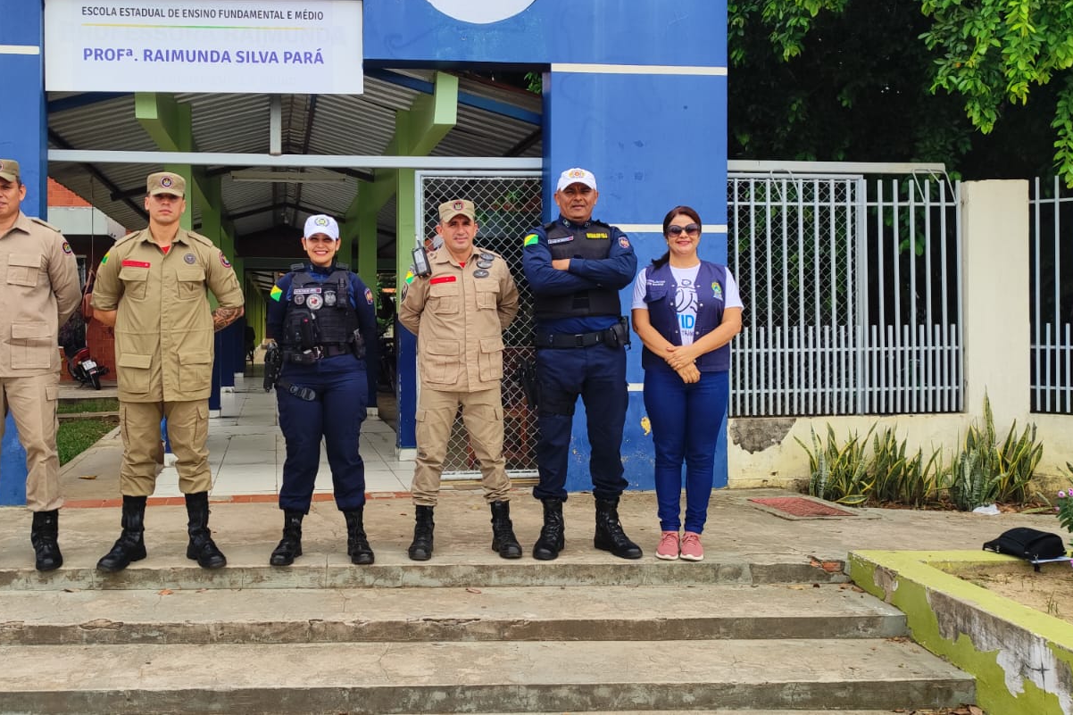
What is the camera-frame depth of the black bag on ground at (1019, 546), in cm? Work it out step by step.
Edges: (988, 540), (1061, 557)
Actual span across the line of sight: about 35.9 cm
Span in pixels = sqrt((1061 - 988)^2 + (557 - 540)^2) = 75 px
Focal length: about 940 px
Distance = focal length * actual span / span in pixels = 940 * 35.9 / 75 = 449.9 cm
